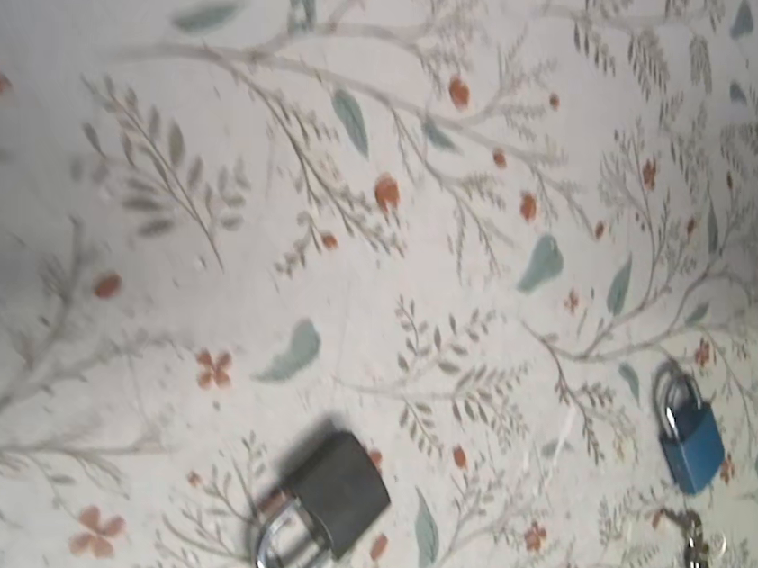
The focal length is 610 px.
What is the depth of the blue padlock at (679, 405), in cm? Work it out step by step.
Physical size: about 6.7 cm
Edges: (665, 362), (706, 487)
Size in pixels = sqrt((706 - 665)^2 + (487 - 362)^2) = 132 px
Depth = focal length * physical size / size in pixels = 610 * 6.7 / 132 = 31.0 cm
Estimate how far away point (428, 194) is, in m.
0.230
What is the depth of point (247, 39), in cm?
18.7
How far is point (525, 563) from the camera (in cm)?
27.1
